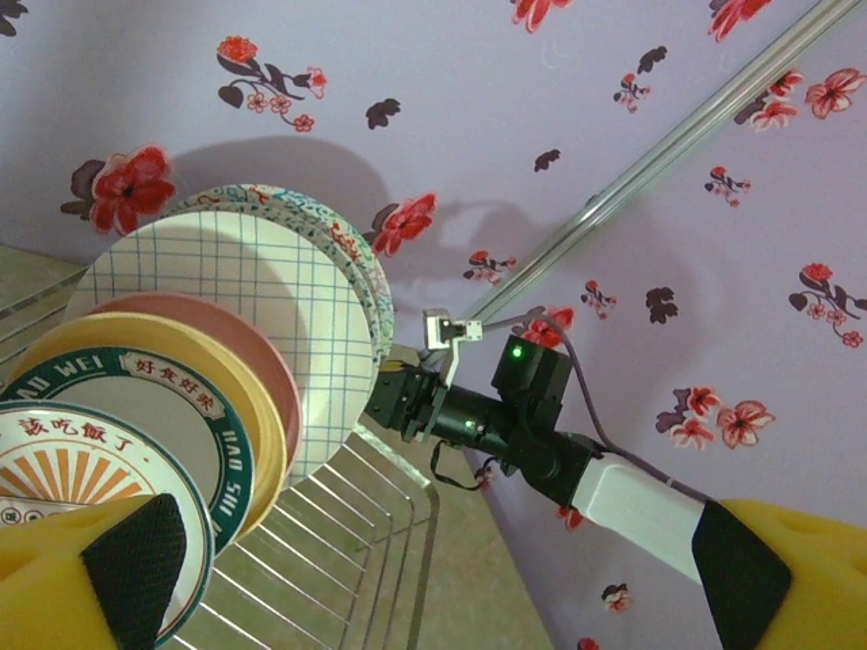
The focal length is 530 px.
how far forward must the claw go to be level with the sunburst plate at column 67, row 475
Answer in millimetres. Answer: About 159 mm.
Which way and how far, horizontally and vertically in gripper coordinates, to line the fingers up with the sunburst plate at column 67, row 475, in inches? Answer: Left by 8.9 in, down by 6.4 in.
